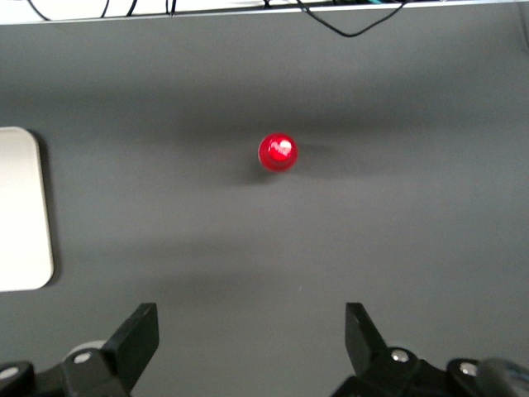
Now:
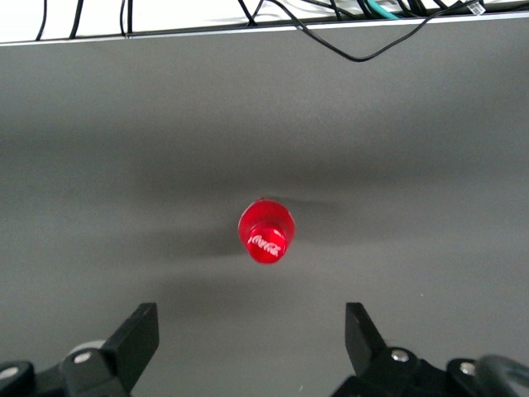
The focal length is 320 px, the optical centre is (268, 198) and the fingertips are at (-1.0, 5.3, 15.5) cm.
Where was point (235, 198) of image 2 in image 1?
[251, 142]
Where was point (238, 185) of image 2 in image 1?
[254, 132]
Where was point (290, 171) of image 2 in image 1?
[295, 121]
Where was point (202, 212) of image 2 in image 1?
[226, 152]
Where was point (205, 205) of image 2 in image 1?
[228, 147]
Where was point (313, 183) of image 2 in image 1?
[314, 130]
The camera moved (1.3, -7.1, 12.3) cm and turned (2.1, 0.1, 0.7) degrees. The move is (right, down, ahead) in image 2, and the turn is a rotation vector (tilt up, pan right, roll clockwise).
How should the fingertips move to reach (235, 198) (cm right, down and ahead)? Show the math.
Match in image 1: (251, 142)
Lens distortion: small
With the camera's turn undone = (251, 142) rotated by (-2.1, -0.1, -0.7) degrees = (250, 154)
Shift in y = 154 - 198 = -44 px
Pixels from centre = 154 - 198 = -44 px
Depth = (focal length × move down - pixels from centre × move ahead) / shift = (320 × (-7.1) - (-44) × 12.3) / (-44) = (-2272 - (-541.2)) / (-44) = -1730.8 / (-44) = 39.3 cm
Right of the camera = (x - centre x) × depth / focal length = (235 - 268) × 39.3 / 320 = -4.1 cm
Down from the camera = (y - centre y) × depth / focal length = (198 - 198) × 39.3 / 320 = 0.0 cm
From the fingertips = (right, down, depth) - fingertips = (-4.1, 0.0, 39.3) - (-1.0, 5.3, 15.5) = (-3.1, -5.3, 23.8) cm
Between the fingers? no
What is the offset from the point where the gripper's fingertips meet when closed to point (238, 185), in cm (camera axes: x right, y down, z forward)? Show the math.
Match in image 1: (254, 132)
Lens distortion: small
With the camera's turn undone = (254, 132) rotated by (-2.1, -0.1, -0.7) degrees = (253, 144)
Shift in y = 144 - 185 = -41 px
Pixels from centre = 144 - 198 = -54 px
Depth = (focal length × move down - pixels from centre × move ahead) / shift = (320 × (-7.1) - (-54) × 12.3) / (-41) = (-2272 - (-664.2)) / (-41) = -1607.8 / (-41) = 39.2 cm
Right of the camera = (x - centre x) × depth / focal length = (238 - 268) × 39.2 / 320 = -3.7 cm
Down from the camera = (y - centre y) × depth / focal length = (185 - 198) × 39.2 / 320 = -1.6 cm
From the fingertips = (right, down, depth) - fingertips = (-3.7, -1.6, 39.2) - (-1.0, 5.3, 15.5) = (-2.7, -6.9, 23.7) cm
Between the fingers? no
